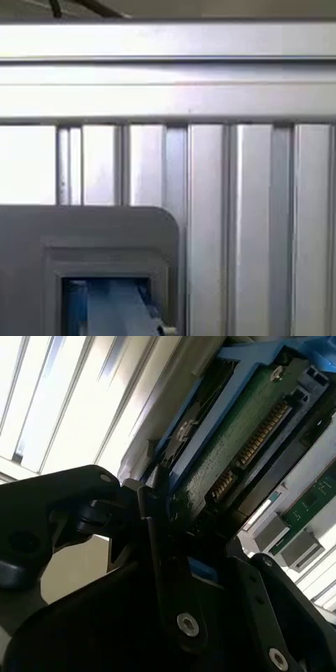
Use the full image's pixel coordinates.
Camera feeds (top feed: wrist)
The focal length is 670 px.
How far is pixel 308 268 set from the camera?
0.847ft

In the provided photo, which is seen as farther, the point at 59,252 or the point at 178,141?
the point at 178,141

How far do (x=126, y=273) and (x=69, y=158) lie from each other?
0.178 ft

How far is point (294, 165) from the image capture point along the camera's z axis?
0.851 ft

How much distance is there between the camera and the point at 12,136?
243 millimetres

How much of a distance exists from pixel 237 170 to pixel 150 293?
6.4 cm

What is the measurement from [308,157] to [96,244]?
8.7 centimetres

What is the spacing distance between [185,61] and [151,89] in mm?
16

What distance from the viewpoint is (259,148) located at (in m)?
0.257

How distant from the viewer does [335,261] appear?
26.0 centimetres

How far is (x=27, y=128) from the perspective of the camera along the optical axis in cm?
24.5

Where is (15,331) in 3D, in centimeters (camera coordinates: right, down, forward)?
(-5.3, 5.8, 22.7)

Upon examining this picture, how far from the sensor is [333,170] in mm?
262

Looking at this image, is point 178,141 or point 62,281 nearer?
point 62,281

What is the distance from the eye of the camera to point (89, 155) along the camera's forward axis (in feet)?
0.813

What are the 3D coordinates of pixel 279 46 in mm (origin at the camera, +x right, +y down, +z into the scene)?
(40, -44, 257)

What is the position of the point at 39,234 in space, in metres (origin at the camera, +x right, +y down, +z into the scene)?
(-0.045, 0.023, 0.232)

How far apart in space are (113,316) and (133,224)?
6.4 cm

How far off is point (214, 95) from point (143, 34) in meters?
0.034

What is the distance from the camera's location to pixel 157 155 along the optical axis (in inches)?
9.90
